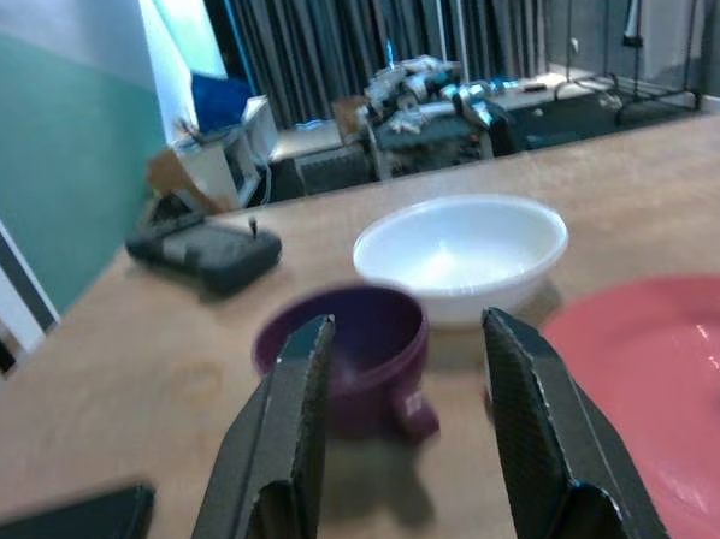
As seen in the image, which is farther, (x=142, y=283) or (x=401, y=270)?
(x=142, y=283)

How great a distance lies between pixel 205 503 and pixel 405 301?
0.710 ft

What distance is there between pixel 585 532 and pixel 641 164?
59.2 cm

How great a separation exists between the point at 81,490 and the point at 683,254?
0.448 meters

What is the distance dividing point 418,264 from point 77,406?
0.929 feet

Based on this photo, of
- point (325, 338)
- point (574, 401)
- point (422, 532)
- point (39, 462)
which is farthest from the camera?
point (39, 462)

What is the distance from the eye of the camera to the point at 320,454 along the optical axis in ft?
0.274

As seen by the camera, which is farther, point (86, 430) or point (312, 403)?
point (86, 430)

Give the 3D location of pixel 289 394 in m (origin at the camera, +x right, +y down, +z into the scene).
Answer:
(-0.011, 0.020, 0.078)

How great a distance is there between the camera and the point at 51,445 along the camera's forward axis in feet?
1.079

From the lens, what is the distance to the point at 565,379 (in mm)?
77

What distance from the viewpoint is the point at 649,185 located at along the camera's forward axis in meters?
0.497

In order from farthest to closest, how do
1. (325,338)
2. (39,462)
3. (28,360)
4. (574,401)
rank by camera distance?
(28,360), (39,462), (325,338), (574,401)

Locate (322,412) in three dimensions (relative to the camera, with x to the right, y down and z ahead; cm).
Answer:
(-0.7, 2.5, 8.8)

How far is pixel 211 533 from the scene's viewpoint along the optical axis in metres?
0.063

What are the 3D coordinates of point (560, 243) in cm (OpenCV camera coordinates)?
(14.3, -1.9, 34.5)

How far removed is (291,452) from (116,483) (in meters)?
0.274

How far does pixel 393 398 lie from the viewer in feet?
0.758

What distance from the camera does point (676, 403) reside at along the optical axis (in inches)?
9.47

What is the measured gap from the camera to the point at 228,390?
34.2 cm

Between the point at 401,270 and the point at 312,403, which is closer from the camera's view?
the point at 312,403

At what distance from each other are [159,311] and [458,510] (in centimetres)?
34.9

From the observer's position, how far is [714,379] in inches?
9.83
